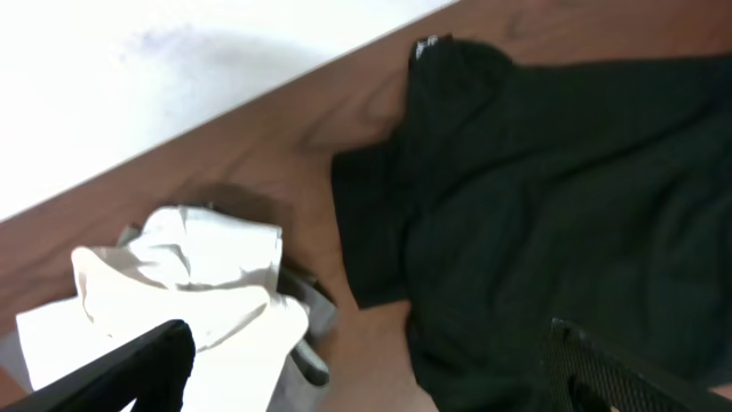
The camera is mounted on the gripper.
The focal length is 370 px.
1. How far forward must the end effector still travel before its fingertips draw level with the black fabric @ [534, 206]? In centimeters, please. Digits only.
32.3
2. Can you tell how far the white garment @ [191, 274] is from the camera? In centimeters, please. Digits only.
33.1
3. Relative to the TCP, is the black fabric @ [534, 206] off to the right? True or false?
true
4. How far left/right must the TCP travel to sit in line with the white garment @ [191, 274]? In centimeters, please.
15.9 left
